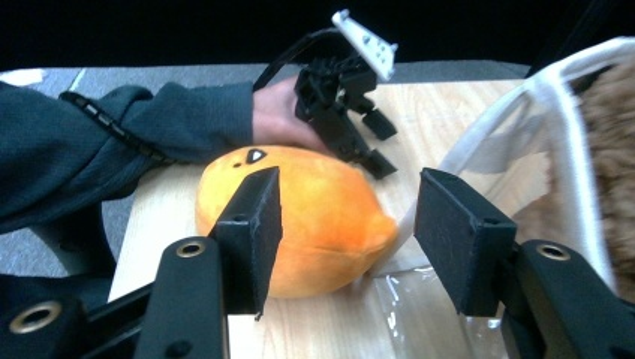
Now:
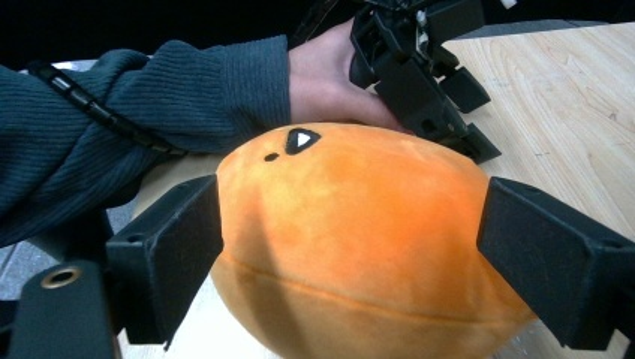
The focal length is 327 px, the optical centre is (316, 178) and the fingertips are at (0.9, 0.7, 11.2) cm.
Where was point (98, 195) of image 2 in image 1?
[109, 189]
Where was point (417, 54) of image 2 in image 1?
[335, 103]
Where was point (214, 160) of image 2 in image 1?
[195, 167]
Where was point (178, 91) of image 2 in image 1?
[174, 118]
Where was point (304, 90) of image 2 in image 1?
[263, 121]
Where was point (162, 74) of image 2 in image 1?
[164, 106]
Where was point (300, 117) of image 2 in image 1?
[259, 139]
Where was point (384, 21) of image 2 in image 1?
[315, 82]
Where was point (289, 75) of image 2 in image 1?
[253, 110]
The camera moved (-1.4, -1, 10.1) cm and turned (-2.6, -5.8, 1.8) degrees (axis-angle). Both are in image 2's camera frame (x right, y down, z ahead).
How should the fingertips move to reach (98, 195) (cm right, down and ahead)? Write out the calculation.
In image 1: (109, 189)
Lens distortion: small
Corrected for the turn = (109, 189) rotated by (2.6, 5.8, -1.8) degrees = (153, 180)
Shift in x = 153 − 98 = 55 px
Pixels from centre = 153 − 316 = -163 px
Depth = (focal length × move right − pixels from centre × move ahead) / shift = (327 × (-1.4) − (-163) × 10.1) / 55 = (-457.8 − (-1646.3)) / 55 = 1188.5 / 55 = 21.6 cm
Right of the camera ≈ -14.6 cm
Down from the camera ≈ 1.1 cm
From the fingertips = (right, down, depth) − fingertips = (-14.6, 1.1, 21.6) − (0.9, 0.7, 11.2) = (-15.5, 0.4, 10.4) cm
Between the fingers? no
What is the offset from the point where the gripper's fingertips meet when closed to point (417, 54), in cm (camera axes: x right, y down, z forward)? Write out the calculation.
In image 1: (335, 103)
Lens distortion: small
Corrected for the turn = (335, 103) rotated by (2.6, 5.8, -1.8) degrees = (366, 85)
Shift in x = 366 − 417 = -51 px
Pixels from centre = 366 − 316 = 50 px
Depth = (focal length × move right − pixels from centre × move ahead) / shift = (327 × (-1.4) − 50 × 10.1) / (-51) = (-457.8 − 505) / (-51) = -962.8 / (-51) = 18.9 cm
Right of the camera = (x − centre x) × depth / focal length = (417 − 316) × 18.9 / 327 = 5.8 cm
Down from the camera = (y − centre y) × depth / focal length = (54 − 178) × 18.9 / 327 = -7.2 cm
From the fingertips = (right, down, depth) − fingertips = (5.8, -7.2, 18.9) − (0.9, 0.7, 11.2) = (4.9, -7.9, 7.7) cm
Between the fingers? no
